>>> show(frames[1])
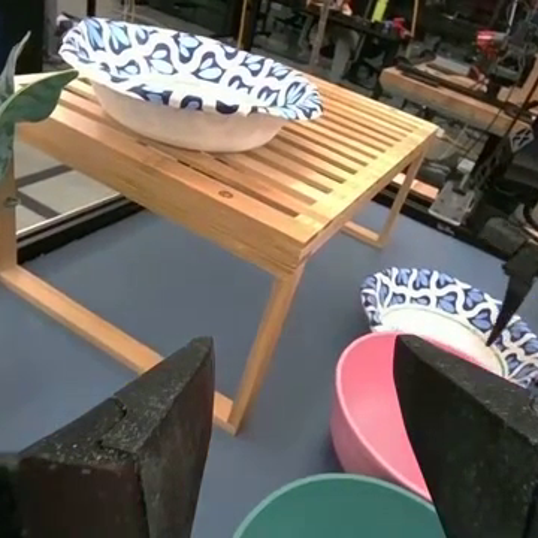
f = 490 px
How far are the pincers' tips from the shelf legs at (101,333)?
Measured at the fingertips, my distance to the shelf legs at (101,333) is 303 mm.
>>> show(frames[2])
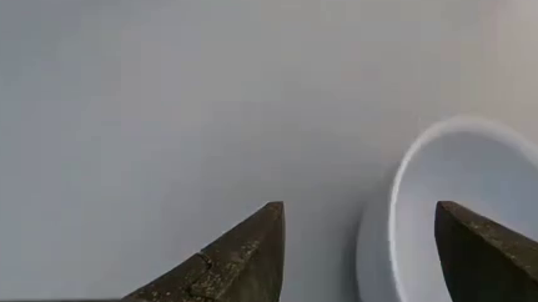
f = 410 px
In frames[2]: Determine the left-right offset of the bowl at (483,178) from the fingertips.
The TCP must translate sideways to align with the bowl at (483,178), by 93 mm right.
